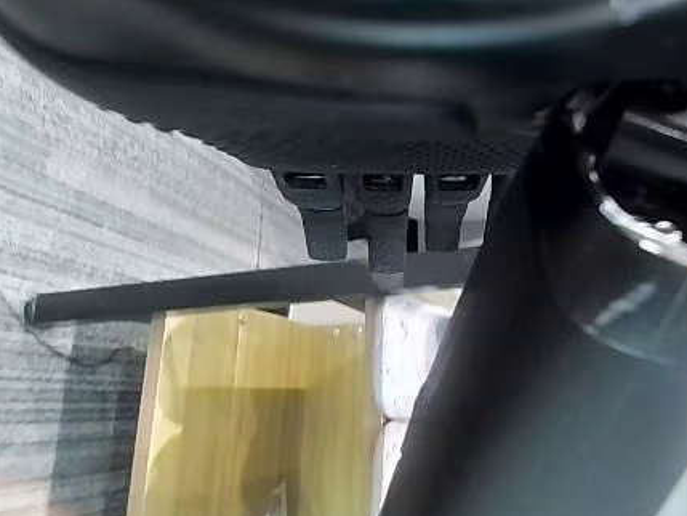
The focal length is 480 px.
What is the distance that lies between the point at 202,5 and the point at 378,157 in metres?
0.038

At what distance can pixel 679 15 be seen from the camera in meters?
0.041

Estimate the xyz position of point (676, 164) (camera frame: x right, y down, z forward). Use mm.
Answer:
(36, -10, 48)

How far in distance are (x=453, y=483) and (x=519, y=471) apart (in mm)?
10

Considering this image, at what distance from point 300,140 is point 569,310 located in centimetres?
4.5

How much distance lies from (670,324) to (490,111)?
31mm

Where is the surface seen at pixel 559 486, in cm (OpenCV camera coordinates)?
(2.7, 2.8, 5.6)

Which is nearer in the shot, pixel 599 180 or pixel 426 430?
pixel 599 180

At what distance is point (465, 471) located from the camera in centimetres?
6.3

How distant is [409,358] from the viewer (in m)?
0.297

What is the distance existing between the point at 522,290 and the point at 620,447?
2.2cm

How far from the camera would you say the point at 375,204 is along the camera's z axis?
13.9cm

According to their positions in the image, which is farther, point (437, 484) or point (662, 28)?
point (437, 484)

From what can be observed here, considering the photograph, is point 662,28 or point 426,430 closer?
point 662,28

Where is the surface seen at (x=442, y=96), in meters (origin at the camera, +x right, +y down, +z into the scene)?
(0.011, -0.018, 0.054)

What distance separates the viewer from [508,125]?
0.192ft

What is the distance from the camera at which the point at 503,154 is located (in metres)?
0.071

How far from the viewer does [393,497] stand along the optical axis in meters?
0.080

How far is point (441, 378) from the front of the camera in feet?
0.226

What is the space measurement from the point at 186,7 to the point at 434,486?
0.065 meters

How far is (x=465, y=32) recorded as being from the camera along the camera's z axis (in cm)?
4.7
